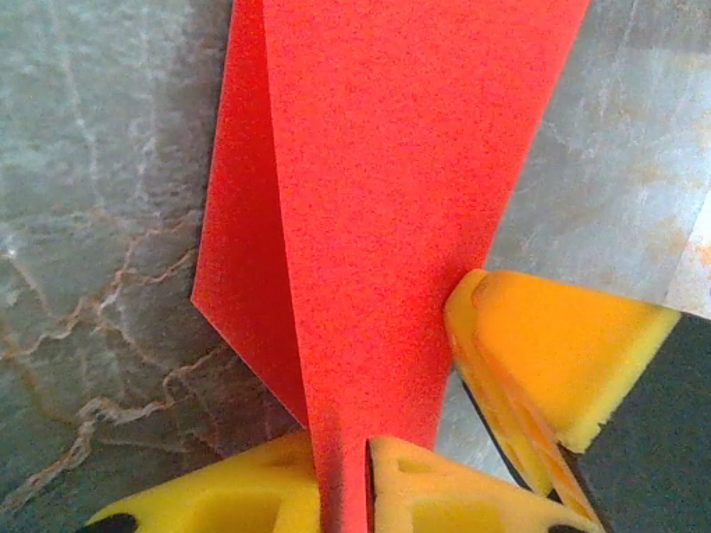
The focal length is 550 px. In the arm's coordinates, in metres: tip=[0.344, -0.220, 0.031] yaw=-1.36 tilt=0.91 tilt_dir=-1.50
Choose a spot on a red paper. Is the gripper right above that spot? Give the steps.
Red paper: pixel (402, 53)
Where the gripper would land: (285, 423)
Gap right in the image ≈ 0.034 m
Gap up in the image ≈ 0.060 m
Image right, in the arm's axes = (cos(yaw), sin(yaw)) = (cos(-1.36), sin(-1.36)) = (0.209, -0.978)
Image up, in the arm's axes = (-sin(yaw), cos(yaw)) = (0.978, 0.209)
Move = gap right * image right + gap up * image up = 0.034 * (0.209, -0.978) + 0.060 * (0.978, 0.209) = (0.066, -0.021) m
Goal = tip + move = (0.344, -0.220) + (0.066, -0.021) = (0.410, -0.241) m
Length of the move = sqrt(0.066^2 + (-0.021)^2) = 0.069 m
Lined up (within 0.02 m)? 0.069 >= 0.02, so no
